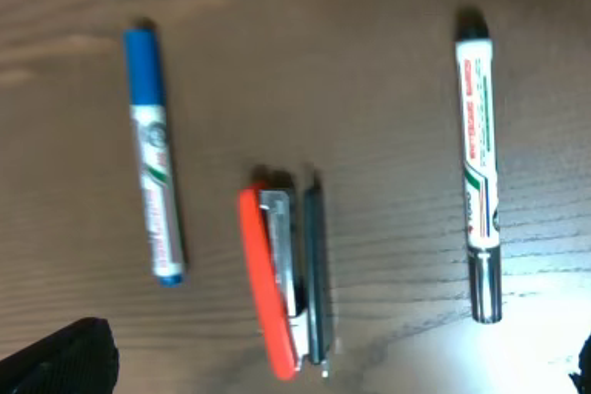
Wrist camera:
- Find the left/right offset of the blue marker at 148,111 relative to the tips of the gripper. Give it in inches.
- 4.0 inches left
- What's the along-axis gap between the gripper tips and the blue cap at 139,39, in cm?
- roughly 18.8 centimeters
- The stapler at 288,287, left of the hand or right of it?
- left
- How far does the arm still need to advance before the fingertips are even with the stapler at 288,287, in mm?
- roughly 132 millimeters
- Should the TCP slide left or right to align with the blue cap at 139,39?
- left
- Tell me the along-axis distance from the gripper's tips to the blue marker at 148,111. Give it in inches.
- roughly 6.9 inches
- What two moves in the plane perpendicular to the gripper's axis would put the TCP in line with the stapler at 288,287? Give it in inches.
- 1.1 inches left, 3.7 inches down
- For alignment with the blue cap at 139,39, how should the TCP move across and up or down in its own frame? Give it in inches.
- 4.1 inches left, 0.8 inches up
